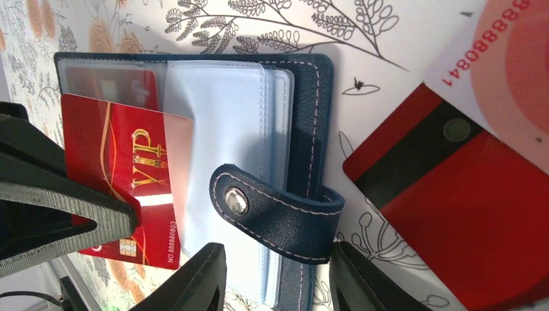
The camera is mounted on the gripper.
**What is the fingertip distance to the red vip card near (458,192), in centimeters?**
5.7 centimeters

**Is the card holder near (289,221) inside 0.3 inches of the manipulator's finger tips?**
No

